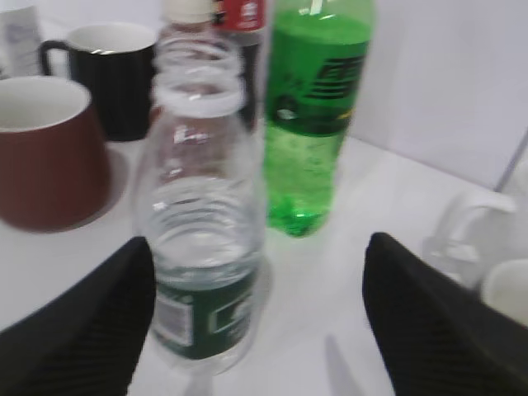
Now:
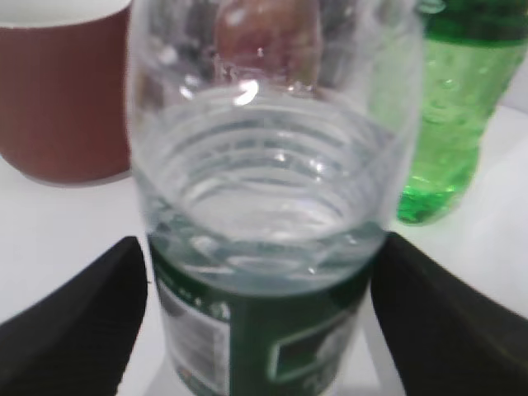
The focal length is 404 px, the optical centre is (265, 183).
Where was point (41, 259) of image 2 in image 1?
[50, 288]
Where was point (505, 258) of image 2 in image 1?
[350, 253]
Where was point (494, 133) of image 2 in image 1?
[355, 165]
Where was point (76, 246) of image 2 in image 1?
[72, 276]
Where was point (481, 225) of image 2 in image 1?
[339, 233]
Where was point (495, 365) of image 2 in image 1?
on the gripper
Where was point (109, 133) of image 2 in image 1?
[84, 193]
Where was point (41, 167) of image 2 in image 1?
[33, 222]
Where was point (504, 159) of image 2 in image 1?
[359, 185]
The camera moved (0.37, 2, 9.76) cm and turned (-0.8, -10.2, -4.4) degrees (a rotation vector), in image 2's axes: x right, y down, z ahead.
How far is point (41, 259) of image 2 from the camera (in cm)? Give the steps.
In image 1: (50, 288)
Lens distortion: small
Without the rotation = (50, 288) rotated by (0.8, 10.2, 4.4) degrees = (129, 262)
Disparity in x = 129 - 41 = 88 px
Pixels from centre = 129 - 265 = -136 px
Depth = (focal length * move right - pixels from centre * move ahead) / disparity = (404 * 0.37 - (-136) * 9.76) / 88 = (149.48 - (-1327.36)) / 88 = 1476.84 / 88 = 16.8 cm
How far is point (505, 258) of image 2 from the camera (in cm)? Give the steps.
In image 1: (350, 253)
Lens distortion: small
Without the rotation = (350, 253) rotated by (0.8, 10.2, 4.4) degrees = (423, 260)
Disparity in x = 423 - 505 = -82 px
Pixels from centre = 423 - 265 = 158 px
Depth = (focal length * move right - pixels from centre * move ahead) / disparity = (404 * 0.37 - 158 * 9.76) / (-82) = (149.48 - 1542.08) / (-82) = -1392.6 / (-82) = 17.0 cm
